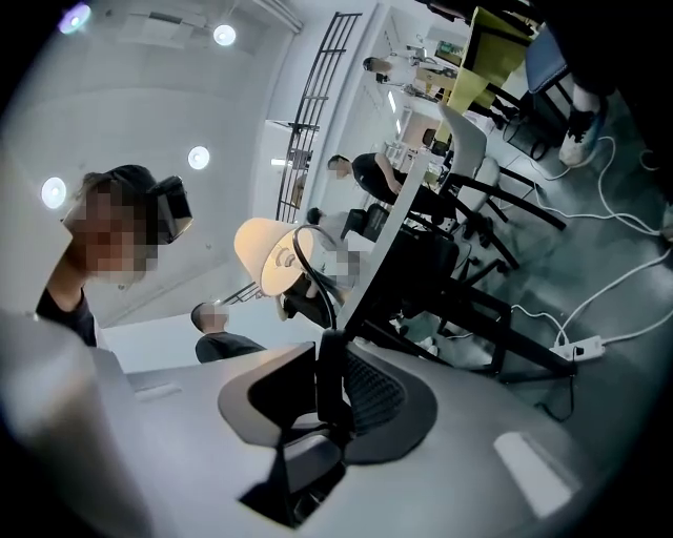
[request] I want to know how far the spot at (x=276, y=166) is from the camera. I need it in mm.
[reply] 4922 millimeters
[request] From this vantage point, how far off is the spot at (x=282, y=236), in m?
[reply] 0.342 meters
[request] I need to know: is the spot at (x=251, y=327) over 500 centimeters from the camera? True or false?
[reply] false
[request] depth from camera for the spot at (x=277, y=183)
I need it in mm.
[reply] 5395 millimeters
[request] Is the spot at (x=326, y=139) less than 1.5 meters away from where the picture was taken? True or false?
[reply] false
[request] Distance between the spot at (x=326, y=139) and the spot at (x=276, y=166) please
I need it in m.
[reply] 3.136 meters
